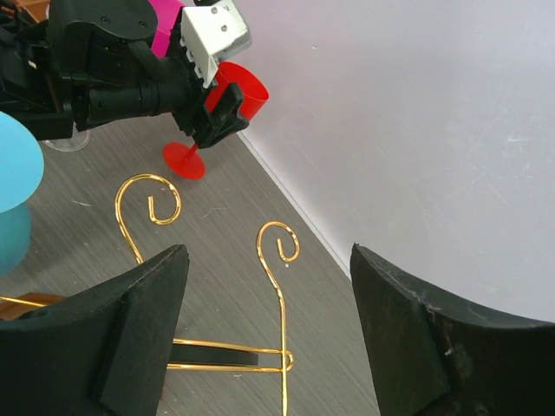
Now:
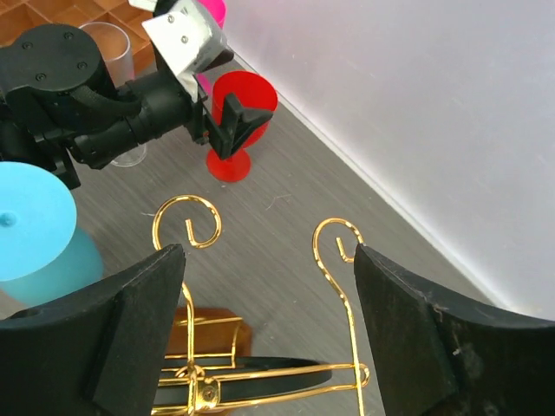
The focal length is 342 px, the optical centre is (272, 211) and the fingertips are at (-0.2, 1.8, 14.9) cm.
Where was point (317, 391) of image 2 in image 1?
[247, 368]
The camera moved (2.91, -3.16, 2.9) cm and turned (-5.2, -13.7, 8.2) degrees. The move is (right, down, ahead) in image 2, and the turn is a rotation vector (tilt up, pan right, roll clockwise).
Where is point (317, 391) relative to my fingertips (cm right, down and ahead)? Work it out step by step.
Match in image 1: (247, 368)
Lens distortion: small
Without the rotation = (247, 368) rotated by (5.2, 13.7, -8.2) degrees = (349, 330)
Shift in y = 330 - 391 = -61 px
Pixels from centre = 330 - 211 = 119 px
Depth = (focal length × move down - pixels from centre × move ahead) / shift = (342 × (-3.16) - 119 × 2.9) / (-61) = (-1080.72 - 345.1) / (-61) = -1425.82 / (-61) = 23.4 cm
Right of the camera = (x - centre x) × depth / focal length = (317 - 272) × 23.4 / 342 = 3.1 cm
Down from the camera = (y - centre y) × depth / focal length = (391 - 211) × 23.4 / 342 = 12.3 cm
From the fingertips = (right, down, depth) - fingertips = (3.1, 12.3, 23.4) - (-0.2, 1.8, 14.9) = (3.3, 10.5, 8.5) cm
Between the fingers? no
